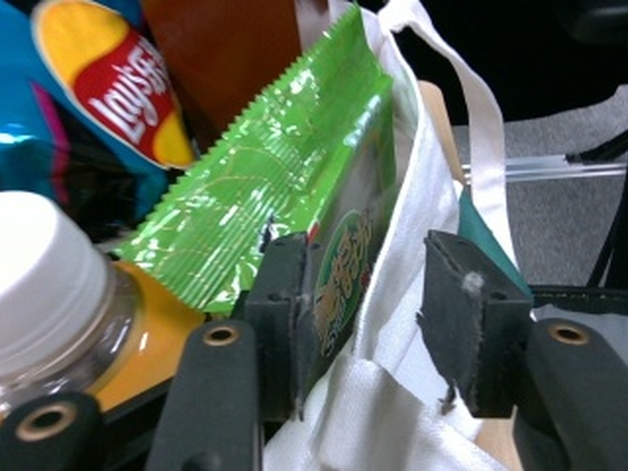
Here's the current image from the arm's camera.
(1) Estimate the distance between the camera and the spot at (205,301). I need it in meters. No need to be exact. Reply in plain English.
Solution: Roughly 0.10 metres from the viewpoint.
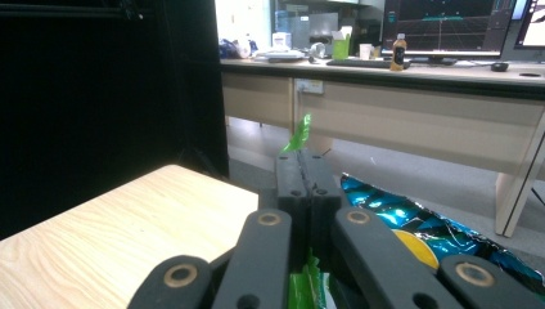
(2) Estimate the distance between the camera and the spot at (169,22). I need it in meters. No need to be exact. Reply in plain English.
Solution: Roughly 1.36 metres from the viewpoint.
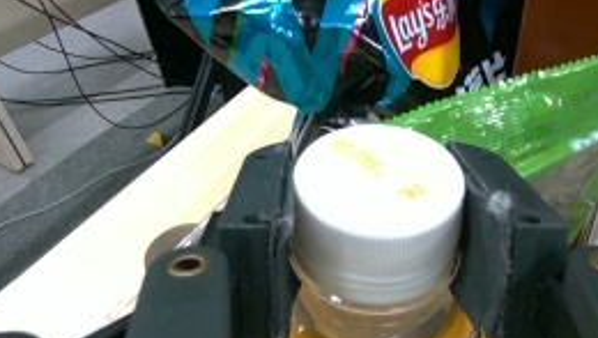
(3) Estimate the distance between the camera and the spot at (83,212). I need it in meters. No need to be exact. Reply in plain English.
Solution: Roughly 1.34 metres from the viewpoint.
